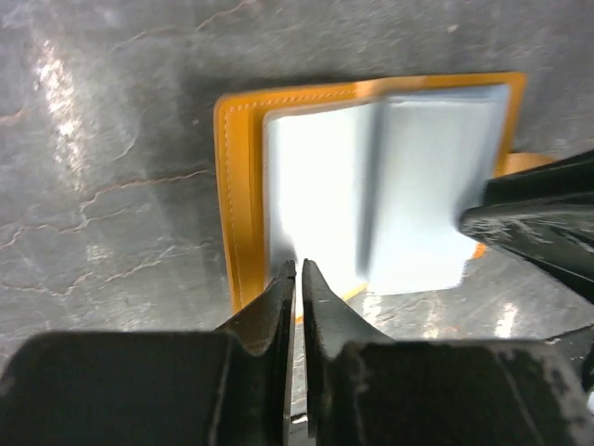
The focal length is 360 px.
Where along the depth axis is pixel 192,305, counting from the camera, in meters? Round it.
Estimated at 0.17 m.

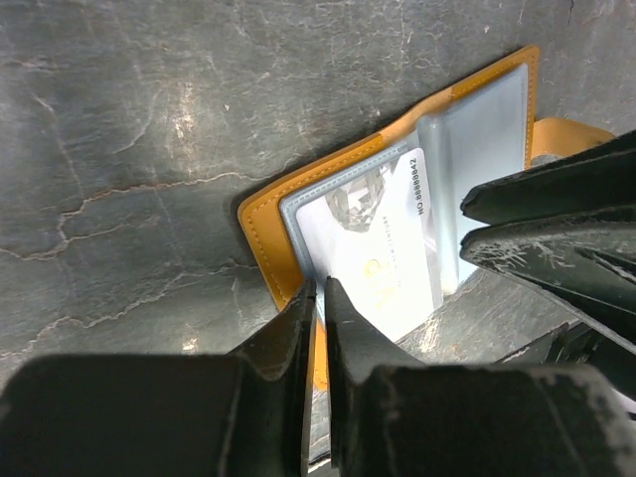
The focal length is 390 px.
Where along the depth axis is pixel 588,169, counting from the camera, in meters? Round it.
Estimated at 0.13 m.

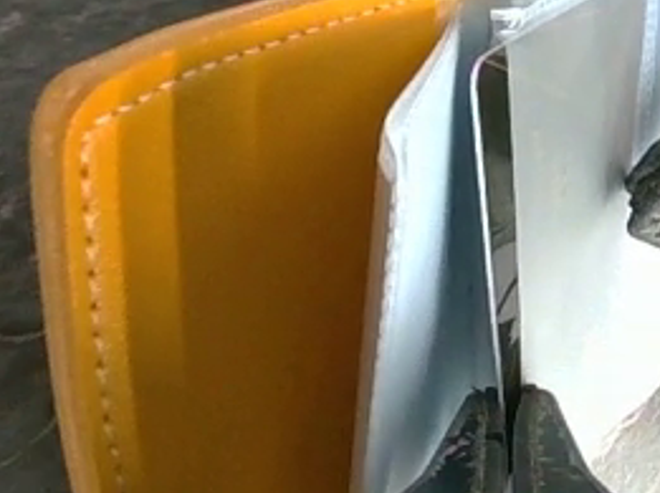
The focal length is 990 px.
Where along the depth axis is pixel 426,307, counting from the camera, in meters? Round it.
Estimated at 0.12 m.

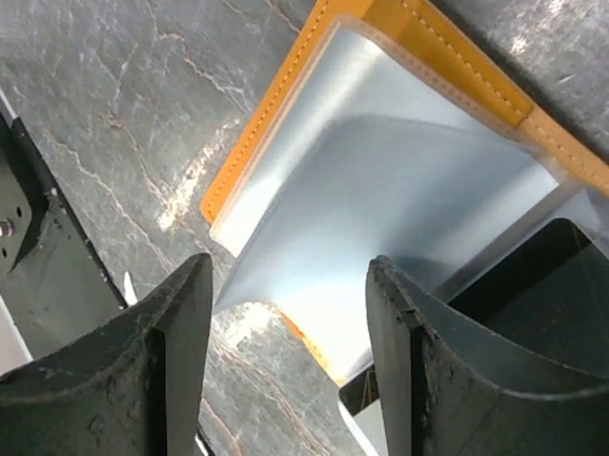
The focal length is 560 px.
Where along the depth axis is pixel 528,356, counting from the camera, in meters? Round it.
Estimated at 0.08 m.

